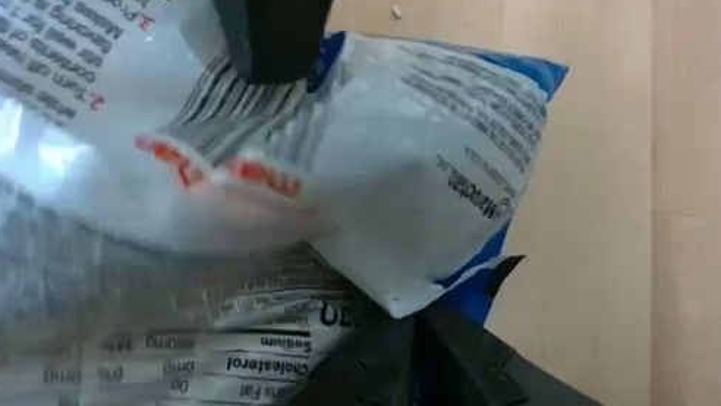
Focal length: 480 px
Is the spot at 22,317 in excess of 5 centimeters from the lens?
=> Yes
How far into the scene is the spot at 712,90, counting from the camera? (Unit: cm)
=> 12.0
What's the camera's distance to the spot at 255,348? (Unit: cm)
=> 8.8
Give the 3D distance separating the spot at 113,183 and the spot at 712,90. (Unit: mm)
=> 141
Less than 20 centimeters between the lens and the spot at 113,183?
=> Yes
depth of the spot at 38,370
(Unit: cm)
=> 8.2
